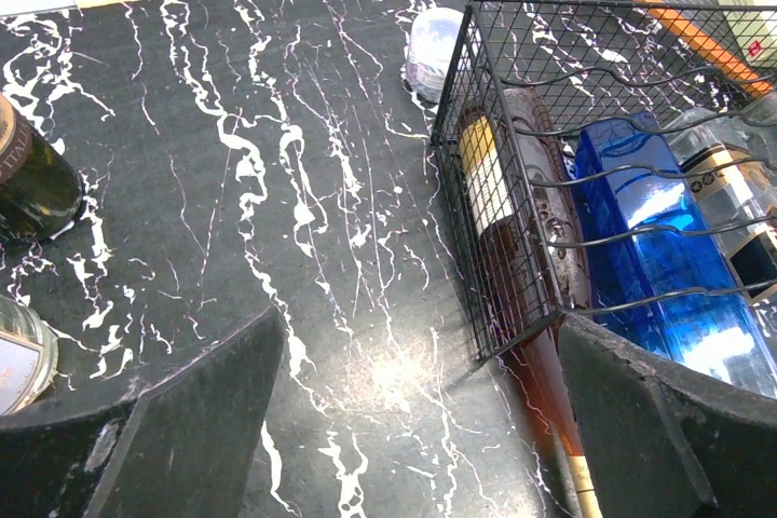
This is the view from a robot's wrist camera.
(1) After exchanging the two side halves of this picture, would the left half contain the blue bottle @ (694, 328)?
Solution: yes
(2) From the camera's view, is it false that the blue bottle @ (694, 328) is to the left of the gripper?
Solution: yes
(3) After a pan to centre the dark bottle @ (27, 182) that goes twice as far as needed, on which side of centre does the dark bottle @ (27, 182) end up, right or left?
Solution: right
(4) Does a leftward nudge carry the dark bottle @ (27, 182) toward the centre or away from the centre of the image?
Solution: away from the centre
